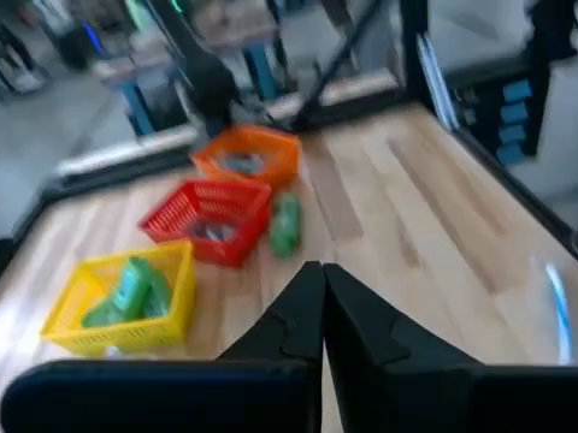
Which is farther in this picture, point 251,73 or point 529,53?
point 251,73

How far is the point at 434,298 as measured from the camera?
0.389 m

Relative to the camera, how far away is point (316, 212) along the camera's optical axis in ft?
1.786

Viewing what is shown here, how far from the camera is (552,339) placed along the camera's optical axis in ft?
1.076

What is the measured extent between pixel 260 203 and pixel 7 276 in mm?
433

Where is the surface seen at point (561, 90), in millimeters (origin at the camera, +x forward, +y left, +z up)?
(2537, -1777, 820)

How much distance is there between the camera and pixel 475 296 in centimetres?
38.0

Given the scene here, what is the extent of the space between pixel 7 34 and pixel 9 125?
990mm

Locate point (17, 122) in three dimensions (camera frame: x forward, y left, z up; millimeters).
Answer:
(4181, 2953, 1028)

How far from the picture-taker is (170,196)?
1.839 ft

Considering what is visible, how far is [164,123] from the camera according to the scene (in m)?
1.853

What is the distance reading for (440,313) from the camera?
37.5cm

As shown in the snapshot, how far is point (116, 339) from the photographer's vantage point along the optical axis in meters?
0.393

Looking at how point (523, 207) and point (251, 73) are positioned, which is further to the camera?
point (251, 73)

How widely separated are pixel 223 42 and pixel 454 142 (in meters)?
1.356

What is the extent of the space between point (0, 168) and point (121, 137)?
115.3 cm

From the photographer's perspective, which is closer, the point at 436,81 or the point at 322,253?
the point at 322,253

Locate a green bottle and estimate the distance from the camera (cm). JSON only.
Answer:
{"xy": [283, 225], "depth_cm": 49.4}
